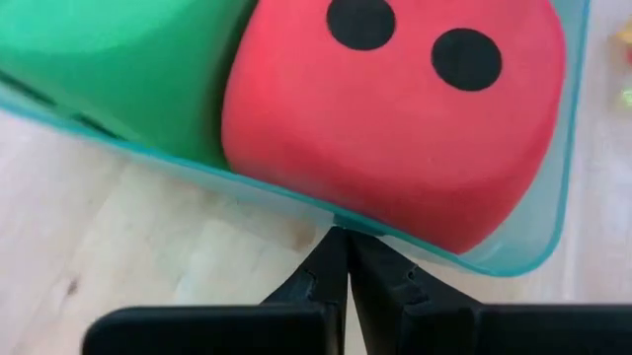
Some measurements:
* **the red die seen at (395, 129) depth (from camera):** 76 millimetres
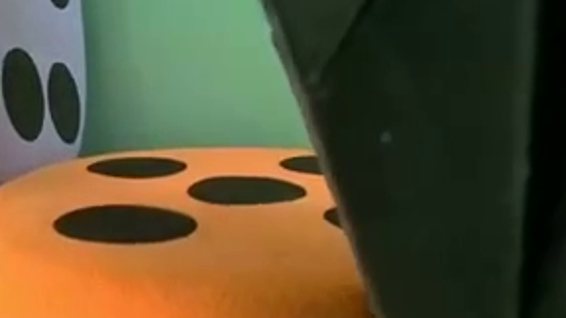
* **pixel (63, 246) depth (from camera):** 70 millimetres
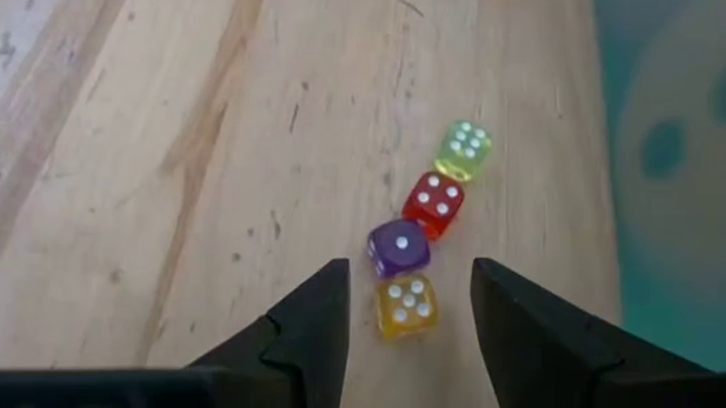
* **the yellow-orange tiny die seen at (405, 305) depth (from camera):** 117 millimetres
